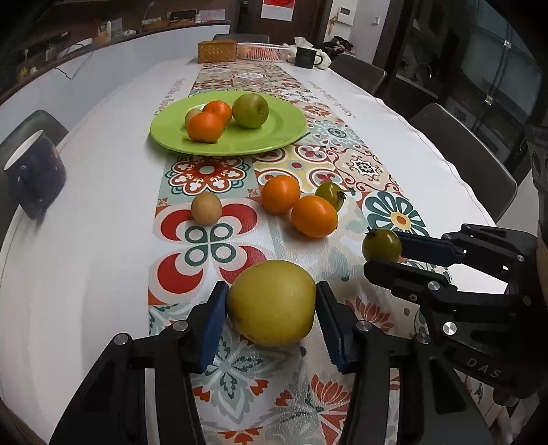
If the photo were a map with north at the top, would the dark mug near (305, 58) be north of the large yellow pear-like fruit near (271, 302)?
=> Yes.
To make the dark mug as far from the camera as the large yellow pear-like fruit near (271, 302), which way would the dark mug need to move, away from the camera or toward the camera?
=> Toward the camera.
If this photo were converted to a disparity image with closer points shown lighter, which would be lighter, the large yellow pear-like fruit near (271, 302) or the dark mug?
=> The large yellow pear-like fruit.
